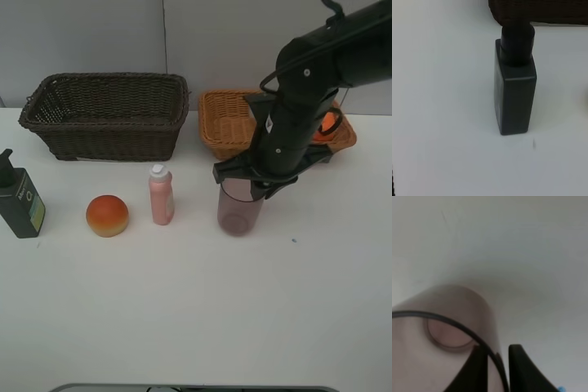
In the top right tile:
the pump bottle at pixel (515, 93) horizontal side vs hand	Right
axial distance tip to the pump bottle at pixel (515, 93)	0.221 metres
